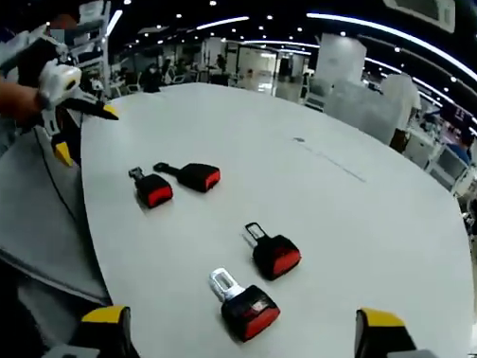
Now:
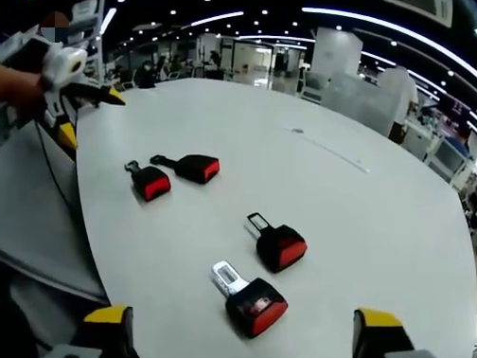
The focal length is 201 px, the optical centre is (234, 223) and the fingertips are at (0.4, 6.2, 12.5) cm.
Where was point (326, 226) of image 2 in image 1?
[323, 235]
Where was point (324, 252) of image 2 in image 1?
[319, 260]
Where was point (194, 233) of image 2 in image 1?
[194, 241]
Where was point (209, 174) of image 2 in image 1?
[210, 183]
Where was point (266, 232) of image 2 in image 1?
[262, 241]
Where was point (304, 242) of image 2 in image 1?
[298, 252]
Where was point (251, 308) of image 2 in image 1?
[245, 313]
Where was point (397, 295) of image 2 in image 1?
[393, 301]
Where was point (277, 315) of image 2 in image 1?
[270, 321]
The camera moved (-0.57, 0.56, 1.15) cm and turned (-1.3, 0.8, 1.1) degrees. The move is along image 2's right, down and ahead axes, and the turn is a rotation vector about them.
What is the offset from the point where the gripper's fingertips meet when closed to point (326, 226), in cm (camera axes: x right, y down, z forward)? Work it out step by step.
Match in image 1: (323, 235)
Lens distortion: small
Without the rotation = (323, 235) rotated by (1.3, -0.8, -1.1) degrees = (320, 229)
Disparity in x = 320 - 326 = -6 px, too small to triangulate
Depth by eye ≈ 28.7 cm
Right of the camera ≈ 14.3 cm
Down from the camera ≈ 0.5 cm
Offset = (right, down, depth) - fingertips = (14.3, 0.5, 28.7) - (0.4, 6.2, 12.5) = (13.9, -5.7, 16.2) cm
Is that point where the fingertips would close? no
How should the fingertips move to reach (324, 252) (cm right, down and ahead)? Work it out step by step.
Match in image 1: (319, 260)
Lens distortion: small
Without the rotation = (319, 260) rotated by (1.3, -0.8, -1.1) degrees = (316, 254)
Disparity in x = 316 - 324 = -8 px, too small to triangulate
Depth by eye ≈ 25.5 cm
Right of the camera ≈ 12.4 cm
Down from the camera ≈ 4.0 cm
Offset = (right, down, depth) - fingertips = (12.4, 4.0, 25.5) - (0.4, 6.2, 12.5) = (12.0, -2.2, 13.0) cm
Is that point where the fingertips would close? no
